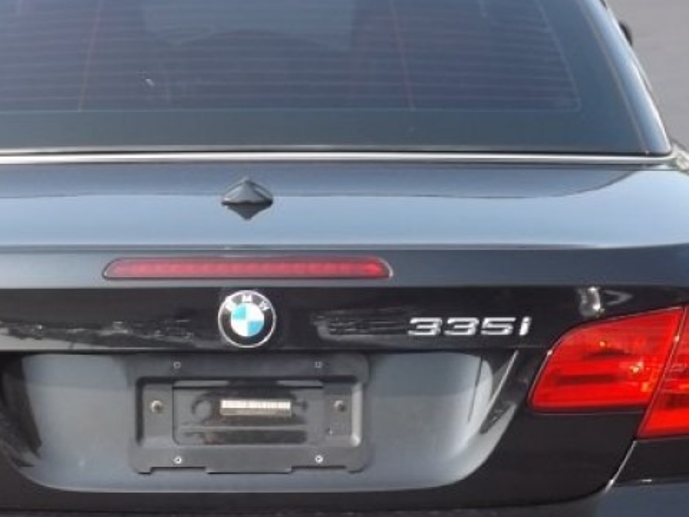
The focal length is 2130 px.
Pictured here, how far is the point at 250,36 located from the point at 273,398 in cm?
123

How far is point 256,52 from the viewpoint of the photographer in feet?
14.4

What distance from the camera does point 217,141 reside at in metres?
4.06

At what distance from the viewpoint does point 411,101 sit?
424cm

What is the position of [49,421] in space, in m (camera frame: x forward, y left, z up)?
(3.46, 0.48, -0.27)

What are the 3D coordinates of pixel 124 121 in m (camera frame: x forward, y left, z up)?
(4.14, 0.43, 0.27)

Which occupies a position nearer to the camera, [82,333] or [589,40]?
[82,333]

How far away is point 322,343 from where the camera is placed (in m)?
3.40

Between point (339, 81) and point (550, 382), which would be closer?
point (550, 382)

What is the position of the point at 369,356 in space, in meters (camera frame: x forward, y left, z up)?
(3.44, -0.04, -0.16)

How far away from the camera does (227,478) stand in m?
3.45

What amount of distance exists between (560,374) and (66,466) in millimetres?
818

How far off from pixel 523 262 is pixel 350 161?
23.6 inches

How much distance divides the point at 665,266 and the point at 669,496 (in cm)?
38

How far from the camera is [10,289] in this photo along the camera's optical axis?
340cm

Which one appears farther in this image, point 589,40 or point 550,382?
point 589,40

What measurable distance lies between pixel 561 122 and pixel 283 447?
3.57 ft

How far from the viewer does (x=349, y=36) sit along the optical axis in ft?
14.6

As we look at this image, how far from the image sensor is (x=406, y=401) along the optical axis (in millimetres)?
3462

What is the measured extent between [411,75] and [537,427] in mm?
1085

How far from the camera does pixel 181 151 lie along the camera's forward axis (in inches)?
158
